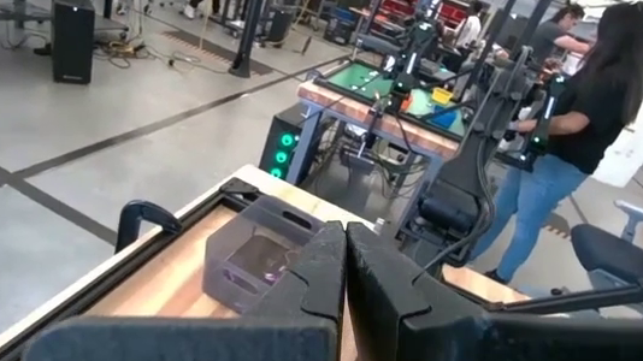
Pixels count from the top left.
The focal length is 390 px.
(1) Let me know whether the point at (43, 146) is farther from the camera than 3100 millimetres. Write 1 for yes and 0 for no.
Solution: 0
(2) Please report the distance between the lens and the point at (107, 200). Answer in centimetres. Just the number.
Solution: 194.9
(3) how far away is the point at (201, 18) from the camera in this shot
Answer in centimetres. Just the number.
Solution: 568.7
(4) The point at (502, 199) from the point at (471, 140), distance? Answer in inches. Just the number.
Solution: 74.2
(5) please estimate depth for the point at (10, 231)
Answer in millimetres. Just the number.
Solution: 1581
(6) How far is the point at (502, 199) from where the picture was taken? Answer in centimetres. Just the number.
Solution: 218.4
